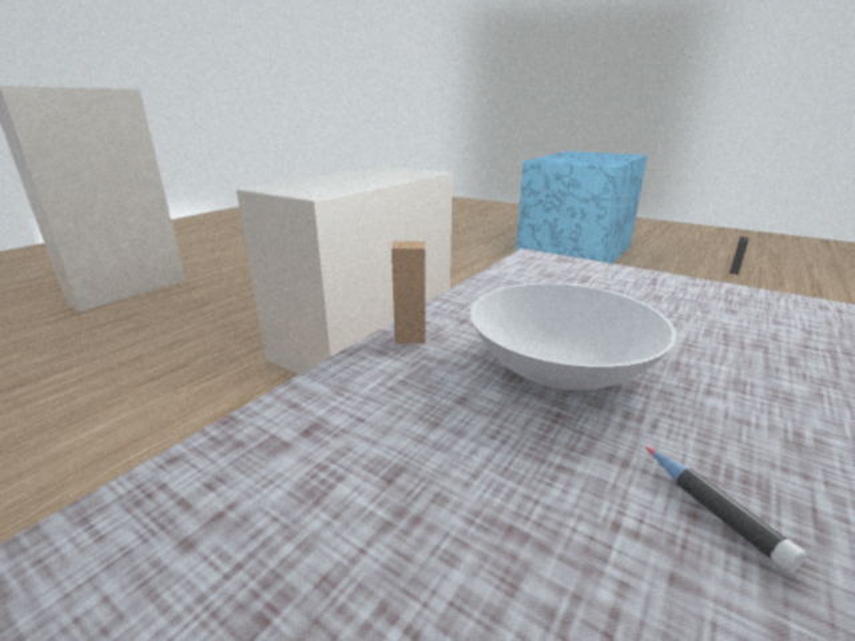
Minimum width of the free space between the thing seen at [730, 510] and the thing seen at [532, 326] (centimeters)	5.3
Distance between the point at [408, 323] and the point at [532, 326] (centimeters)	12.8
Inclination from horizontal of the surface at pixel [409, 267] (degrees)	90
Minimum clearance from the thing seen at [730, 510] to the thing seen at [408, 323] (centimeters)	22.2
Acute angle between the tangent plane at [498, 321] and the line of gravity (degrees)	39
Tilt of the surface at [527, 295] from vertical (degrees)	28
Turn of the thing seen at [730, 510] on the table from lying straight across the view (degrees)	66
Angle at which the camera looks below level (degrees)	25
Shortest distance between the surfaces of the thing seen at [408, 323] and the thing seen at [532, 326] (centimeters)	4.7
